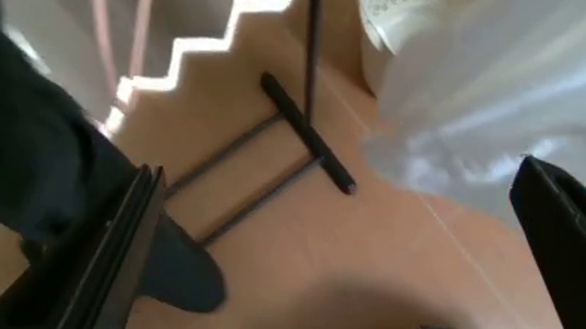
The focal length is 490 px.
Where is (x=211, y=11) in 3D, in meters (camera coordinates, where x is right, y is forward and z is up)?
(-0.213, 1.305, 0.400)

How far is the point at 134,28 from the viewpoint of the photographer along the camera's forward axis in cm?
114.6

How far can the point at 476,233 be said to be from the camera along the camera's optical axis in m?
1.267

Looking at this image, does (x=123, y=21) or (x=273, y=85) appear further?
(x=273, y=85)

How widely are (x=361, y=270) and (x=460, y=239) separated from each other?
0.277 meters

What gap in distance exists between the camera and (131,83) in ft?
4.290

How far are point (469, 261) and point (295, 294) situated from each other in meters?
0.461

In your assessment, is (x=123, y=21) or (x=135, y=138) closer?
(x=123, y=21)

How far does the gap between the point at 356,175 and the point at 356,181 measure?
18 mm

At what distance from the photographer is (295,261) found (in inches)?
49.41

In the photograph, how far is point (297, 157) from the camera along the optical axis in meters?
1.328

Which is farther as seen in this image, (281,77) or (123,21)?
(281,77)

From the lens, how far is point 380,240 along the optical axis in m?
1.265

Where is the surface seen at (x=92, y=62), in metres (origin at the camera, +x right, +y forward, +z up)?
(-0.447, 1.110, 0.226)

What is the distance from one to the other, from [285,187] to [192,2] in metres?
0.520

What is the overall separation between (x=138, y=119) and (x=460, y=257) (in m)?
0.946

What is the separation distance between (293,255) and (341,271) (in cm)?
13.4

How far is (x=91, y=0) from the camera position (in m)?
0.987

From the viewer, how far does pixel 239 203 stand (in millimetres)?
1298

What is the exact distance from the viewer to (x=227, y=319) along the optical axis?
3.995ft

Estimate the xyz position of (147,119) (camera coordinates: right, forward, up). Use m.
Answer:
(-0.401, 1.364, 0.124)
